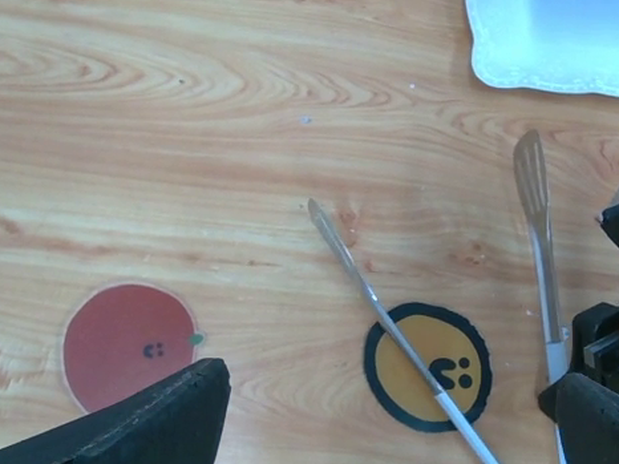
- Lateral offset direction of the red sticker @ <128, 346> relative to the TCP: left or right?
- Should be left.
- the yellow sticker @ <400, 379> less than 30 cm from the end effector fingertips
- yes
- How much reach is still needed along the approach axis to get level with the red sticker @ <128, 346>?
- About 0.125 m.
